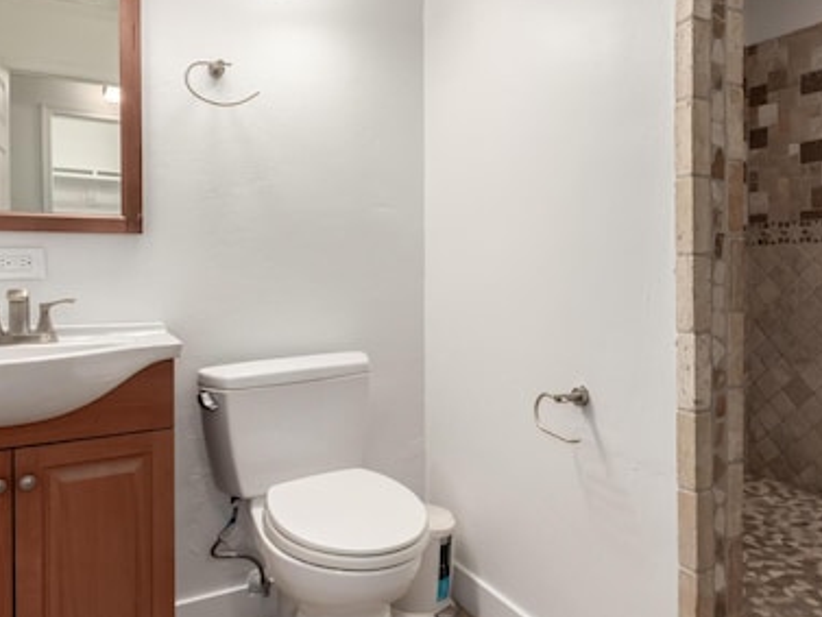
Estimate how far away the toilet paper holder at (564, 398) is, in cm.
165.6
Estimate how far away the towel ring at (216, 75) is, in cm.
201.2
